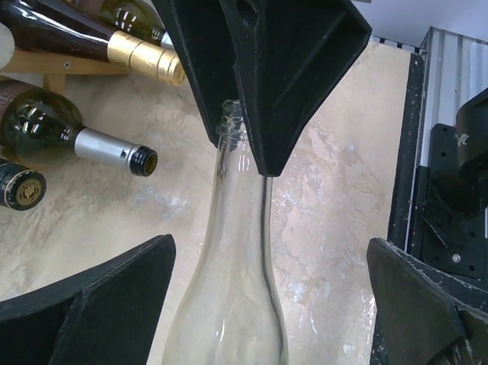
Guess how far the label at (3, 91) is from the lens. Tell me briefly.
11.6 inches or so.

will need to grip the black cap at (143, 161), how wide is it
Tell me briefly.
It's about 1.0 inches across.

